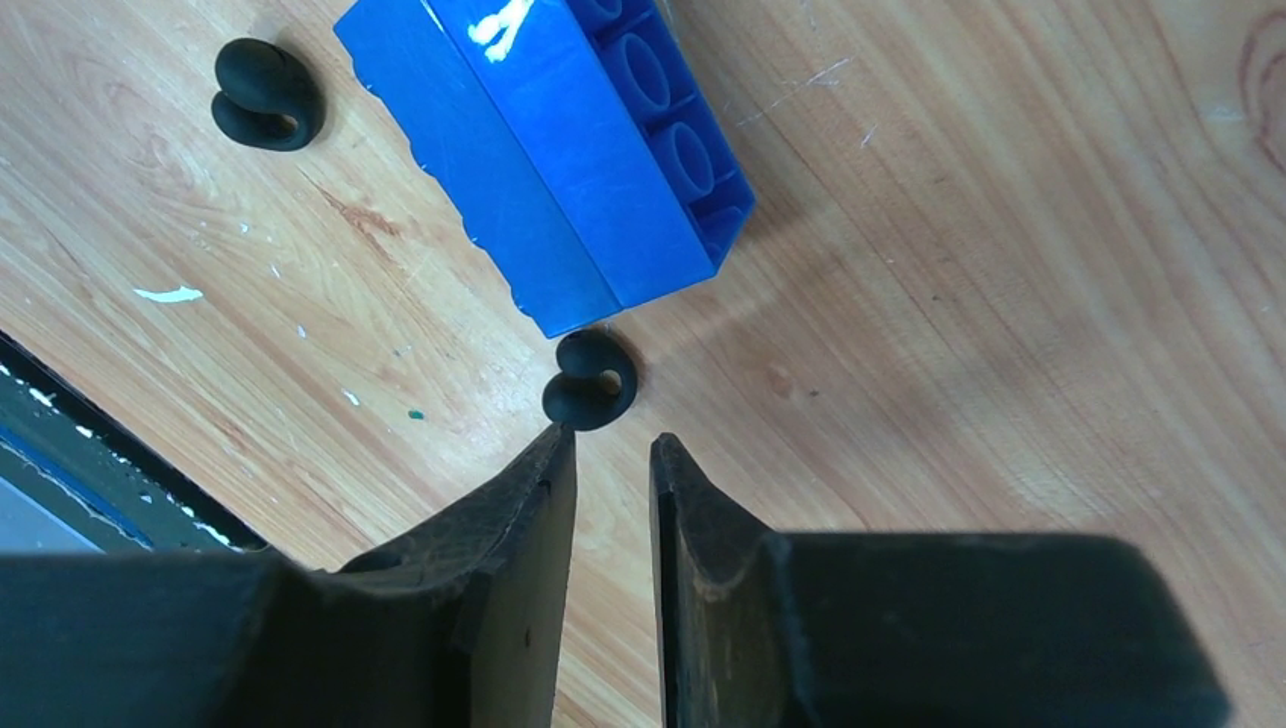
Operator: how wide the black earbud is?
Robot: I'd say 19 millimeters.
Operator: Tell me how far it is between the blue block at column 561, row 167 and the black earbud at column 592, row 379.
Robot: That's roughly 68 millimeters.
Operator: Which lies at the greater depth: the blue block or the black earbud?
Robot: Farther: the black earbud
